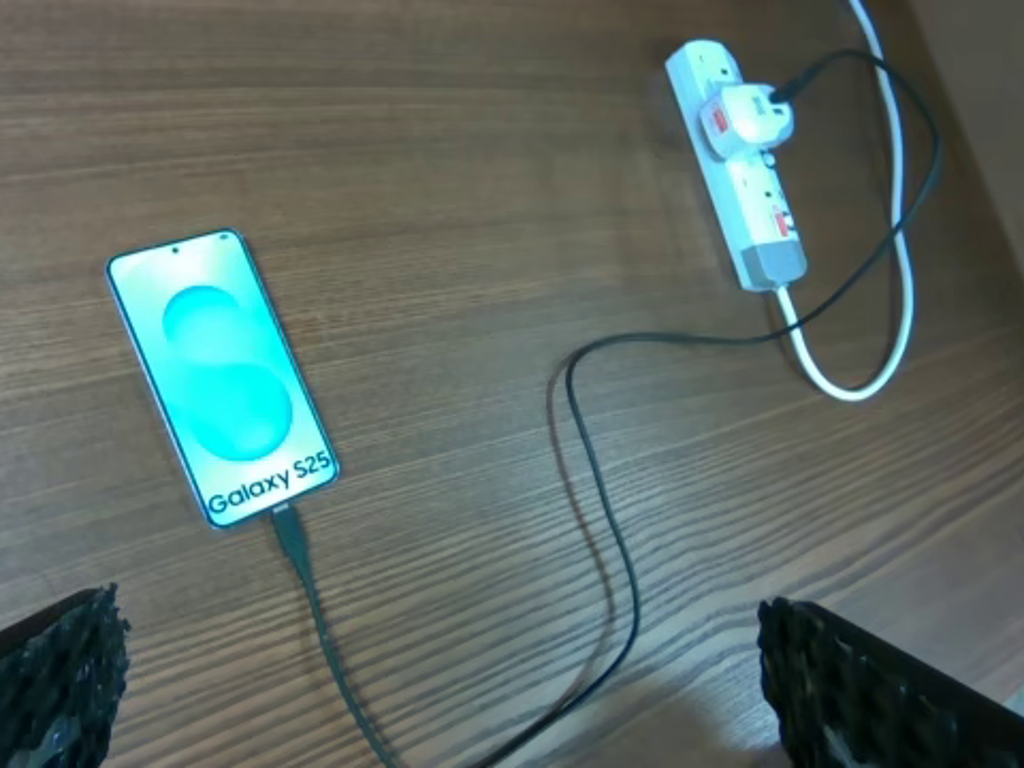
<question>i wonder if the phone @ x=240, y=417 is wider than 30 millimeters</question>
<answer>Yes</answer>
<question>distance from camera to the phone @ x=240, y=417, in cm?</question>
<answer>Approximately 34.6 centimeters.</answer>
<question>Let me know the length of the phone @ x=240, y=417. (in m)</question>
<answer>Maybe 0.143 meters.</answer>
